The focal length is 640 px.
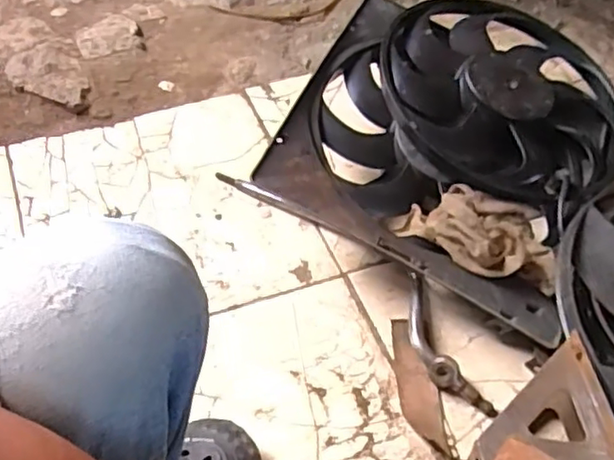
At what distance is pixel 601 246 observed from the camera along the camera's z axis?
31.23 inches

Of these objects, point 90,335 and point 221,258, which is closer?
point 90,335

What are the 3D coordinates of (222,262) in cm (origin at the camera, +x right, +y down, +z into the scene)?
(-11.6, 4.4, 85.3)

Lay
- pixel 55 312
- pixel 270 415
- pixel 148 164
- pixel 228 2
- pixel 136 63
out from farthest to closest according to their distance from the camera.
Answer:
pixel 228 2 → pixel 136 63 → pixel 148 164 → pixel 270 415 → pixel 55 312

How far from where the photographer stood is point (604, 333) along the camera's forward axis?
77.3 cm

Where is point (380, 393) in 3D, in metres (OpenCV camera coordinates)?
(0.084, 0.194, 0.772)

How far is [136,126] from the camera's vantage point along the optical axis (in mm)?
976

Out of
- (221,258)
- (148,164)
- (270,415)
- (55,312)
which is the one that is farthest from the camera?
(148,164)

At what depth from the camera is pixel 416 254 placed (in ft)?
2.687

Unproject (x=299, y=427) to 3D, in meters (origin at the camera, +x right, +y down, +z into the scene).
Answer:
(-0.011, 0.228, 0.738)

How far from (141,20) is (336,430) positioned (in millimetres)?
797

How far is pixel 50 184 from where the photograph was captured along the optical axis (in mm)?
903

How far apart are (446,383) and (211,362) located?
0.906ft

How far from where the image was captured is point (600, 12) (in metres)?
1.228

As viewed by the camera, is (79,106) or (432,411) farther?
(79,106)

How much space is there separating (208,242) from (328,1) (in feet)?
1.891

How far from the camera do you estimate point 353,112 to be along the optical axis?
1043 mm

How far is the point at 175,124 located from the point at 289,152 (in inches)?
10.45

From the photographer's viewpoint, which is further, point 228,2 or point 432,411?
point 228,2

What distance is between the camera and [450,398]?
77.3cm

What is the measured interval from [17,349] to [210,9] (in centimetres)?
98.1

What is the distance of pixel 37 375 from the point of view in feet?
0.973

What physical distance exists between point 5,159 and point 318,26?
1.946 ft
